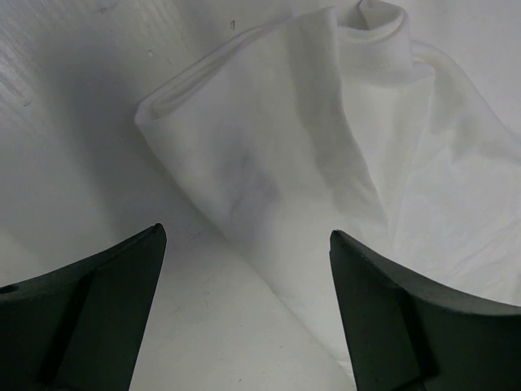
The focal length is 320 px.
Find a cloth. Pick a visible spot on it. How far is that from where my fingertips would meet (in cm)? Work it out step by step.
Where the fingertips would meet: pixel (246, 235), depth ≈ 14.9 cm
Cloth: pixel (315, 126), depth ≈ 18.7 cm
Ahead = object depth − fingertip depth = 18.7 − 14.9 = 3.8 cm
Right of the fingertips ≈ 3.9 cm
Down from the fingertips ≈ -5.9 cm
Distance = √(ahead² + right² + down²) = √(3.8² + 3.9² + (-5.9)²) = 8.0 cm
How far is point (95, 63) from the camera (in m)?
0.130
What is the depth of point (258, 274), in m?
0.231
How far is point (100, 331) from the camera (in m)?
0.091
